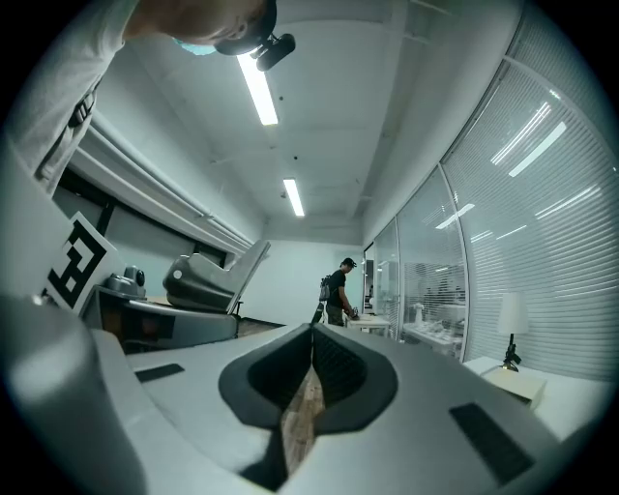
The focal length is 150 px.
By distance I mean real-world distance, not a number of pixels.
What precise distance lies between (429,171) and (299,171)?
7.484 feet

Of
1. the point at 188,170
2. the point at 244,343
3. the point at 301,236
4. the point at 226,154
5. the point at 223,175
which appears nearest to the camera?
the point at 244,343

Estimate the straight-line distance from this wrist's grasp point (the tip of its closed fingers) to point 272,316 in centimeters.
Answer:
421.0

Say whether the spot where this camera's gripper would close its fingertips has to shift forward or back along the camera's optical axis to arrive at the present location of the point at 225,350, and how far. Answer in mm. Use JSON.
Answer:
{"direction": "back", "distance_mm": 51}

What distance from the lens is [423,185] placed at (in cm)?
136.8

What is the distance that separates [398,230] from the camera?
78.32 inches

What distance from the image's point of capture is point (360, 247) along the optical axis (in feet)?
13.495

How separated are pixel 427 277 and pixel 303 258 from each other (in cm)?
323.0

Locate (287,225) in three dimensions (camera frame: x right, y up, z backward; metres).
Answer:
(-0.719, 0.690, -4.493)

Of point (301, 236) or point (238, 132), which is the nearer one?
point (238, 132)

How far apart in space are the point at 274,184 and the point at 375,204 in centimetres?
236.5

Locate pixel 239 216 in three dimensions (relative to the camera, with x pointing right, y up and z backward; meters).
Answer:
(-1.749, 0.779, -3.326)

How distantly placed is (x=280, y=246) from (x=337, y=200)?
2070 millimetres

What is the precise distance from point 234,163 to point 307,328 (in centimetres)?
338.4

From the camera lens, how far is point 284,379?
69 millimetres

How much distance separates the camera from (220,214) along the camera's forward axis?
2.720 m

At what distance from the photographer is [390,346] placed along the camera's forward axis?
0.064m

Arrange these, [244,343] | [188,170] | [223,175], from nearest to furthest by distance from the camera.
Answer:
[244,343], [188,170], [223,175]

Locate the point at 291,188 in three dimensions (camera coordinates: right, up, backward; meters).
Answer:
(-0.325, 1.018, -2.365)

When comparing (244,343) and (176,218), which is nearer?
(244,343)

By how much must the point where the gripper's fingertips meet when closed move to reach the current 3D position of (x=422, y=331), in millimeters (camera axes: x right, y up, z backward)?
(1156, -808, -1059)

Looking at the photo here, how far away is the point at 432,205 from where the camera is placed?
1215 mm

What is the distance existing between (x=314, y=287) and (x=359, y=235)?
2009 mm

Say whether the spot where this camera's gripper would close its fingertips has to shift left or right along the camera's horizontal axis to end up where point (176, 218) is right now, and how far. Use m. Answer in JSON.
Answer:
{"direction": "left", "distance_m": 2.152}

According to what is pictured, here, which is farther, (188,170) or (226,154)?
(226,154)

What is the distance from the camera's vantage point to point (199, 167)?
199.5 centimetres

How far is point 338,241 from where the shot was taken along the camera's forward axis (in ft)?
13.856
